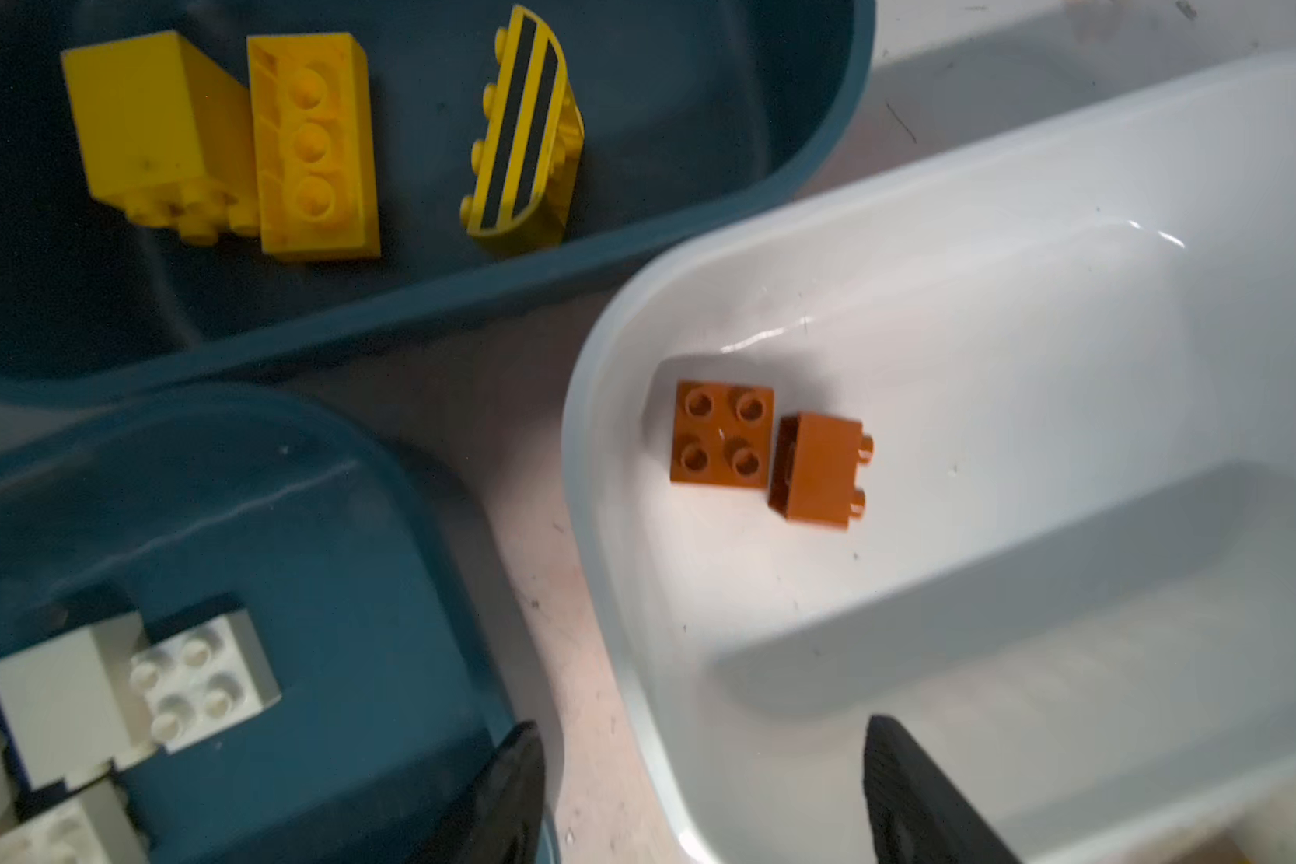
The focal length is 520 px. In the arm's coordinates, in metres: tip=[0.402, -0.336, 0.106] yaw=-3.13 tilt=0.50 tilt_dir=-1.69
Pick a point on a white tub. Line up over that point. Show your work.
White tub: pixel (1129, 317)
Going straight down, the gripper lands at: (679, 599)
Gap right in the picture ≈ 0.165 m
Gap up in the picture ≈ 0.095 m
Picture right, in the arm's axes = (cos(yaw), sin(yaw)) = (cos(-3.13), sin(-3.13)) = (-1.000, -0.012)
Picture up, in the arm's axes = (-sin(yaw), cos(yaw)) = (0.012, -1.000)
Move = gap right × picture right + gap up × picture up = 0.165 × (-1.000, -0.012) + 0.095 × (0.012, -1.000) = (-0.164, -0.097) m
Target = tip + move = (0.402, -0.336) + (-0.164, -0.097) = (0.238, -0.433) m
Distance to move = √((-0.164)² + (-0.097)²) = 0.191 m
Already lined up (within 0.02 m)? 0.191 ≥ 0.02, so no
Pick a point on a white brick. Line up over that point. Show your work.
White brick: pixel (206, 683)
Going straight down, the gripper lands at: (679, 599)
Gap right in the picture ≈ -0.153 m
Gap up in the picture ≈ -0.021 m
Picture right, in the arm's axes = (cos(yaw), sin(yaw)) = (cos(-3.13), sin(-3.13)) = (-1.000, -0.012)
Picture up, in the arm's axes = (-sin(yaw), cos(yaw)) = (0.012, -1.000)
Move = gap right × picture right + gap up × picture up = -0.153 × (-1.000, -0.012) + (-0.021) × (0.012, -1.000) = (0.153, 0.023) m
Target = tip + move = (0.402, -0.336) + (0.153, 0.023) = (0.555, -0.313) m
Distance to move = √(0.153² + 0.023²) = 0.155 m
Already lined up (within 0.02 m)? 0.155 ≥ 0.02, so no
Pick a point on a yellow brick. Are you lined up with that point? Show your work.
Yellow brick: pixel (310, 71)
Going straight down, the gripper lands at: (679, 599)
Gap right in the picture ≈ -0.118 m
Gap up in the picture ≈ 0.161 m
Picture right, in the arm's axes = (cos(yaw), sin(yaw)) = (cos(-3.13), sin(-3.13)) = (-1.000, -0.012)
Picture up, in the arm's axes = (-sin(yaw), cos(yaw)) = (0.012, -1.000)
Move = gap right × picture right + gap up × picture up = -0.118 × (-1.000, -0.012) + 0.161 × (0.012, -1.000) = (0.120, -0.160) m
Target = tip + move = (0.402, -0.336) + (0.120, -0.160) = (0.522, -0.496) m
Distance to move = √(0.120² + (-0.160)²) = 0.200 m
Lined up (within 0.02 m)? 0.200 ≥ 0.02, so no
